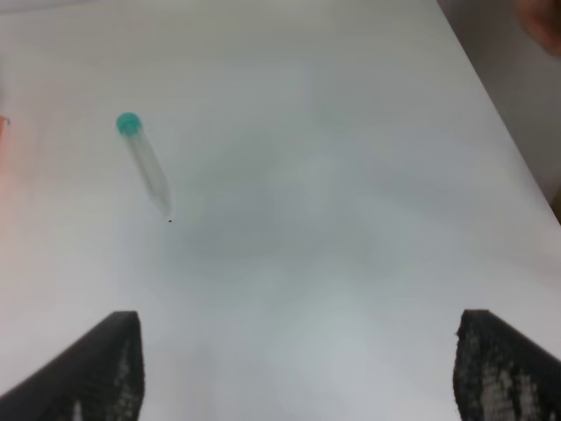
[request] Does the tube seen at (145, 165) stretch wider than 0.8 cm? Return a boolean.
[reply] true
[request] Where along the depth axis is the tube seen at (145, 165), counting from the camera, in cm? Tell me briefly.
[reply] 48.3 cm.
